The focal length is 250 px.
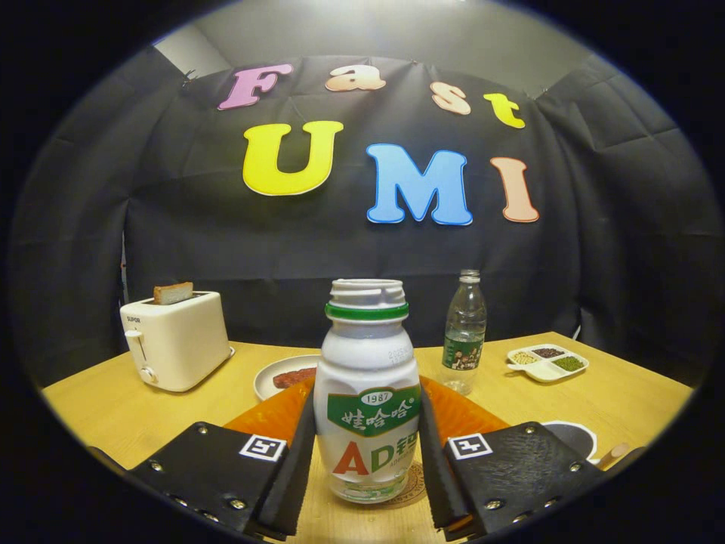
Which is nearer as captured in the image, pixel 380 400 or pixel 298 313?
pixel 380 400

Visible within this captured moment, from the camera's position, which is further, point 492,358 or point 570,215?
point 570,215

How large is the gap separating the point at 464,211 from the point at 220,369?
0.788 metres

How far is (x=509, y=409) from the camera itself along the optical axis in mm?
233

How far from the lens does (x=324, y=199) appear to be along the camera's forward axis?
0.647 m

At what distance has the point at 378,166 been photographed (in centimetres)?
66.6

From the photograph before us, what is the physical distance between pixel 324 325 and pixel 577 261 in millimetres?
985

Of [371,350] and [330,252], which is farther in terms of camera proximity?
[330,252]

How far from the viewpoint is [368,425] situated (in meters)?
0.087

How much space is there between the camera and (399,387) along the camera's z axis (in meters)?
0.092

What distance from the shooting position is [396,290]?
0.103m

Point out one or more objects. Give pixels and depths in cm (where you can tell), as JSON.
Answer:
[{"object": "cup", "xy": [572, 438]}, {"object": "white juice bottle", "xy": [368, 377], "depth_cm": 9.1}, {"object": "orange ribbed mat", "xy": [273, 420], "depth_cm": 8.4}, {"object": "clear water bottle", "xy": [464, 332]}, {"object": "white toaster", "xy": [177, 349], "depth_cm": 26.7}]

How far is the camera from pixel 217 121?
0.588m

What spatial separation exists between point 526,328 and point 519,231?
0.394 meters

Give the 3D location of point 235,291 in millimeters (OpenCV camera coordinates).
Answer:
(-347, 57, 612)

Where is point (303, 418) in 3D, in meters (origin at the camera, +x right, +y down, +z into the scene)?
(-0.027, 0.073, 0.089)

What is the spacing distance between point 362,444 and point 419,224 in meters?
0.664

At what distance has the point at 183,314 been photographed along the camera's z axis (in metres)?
0.296
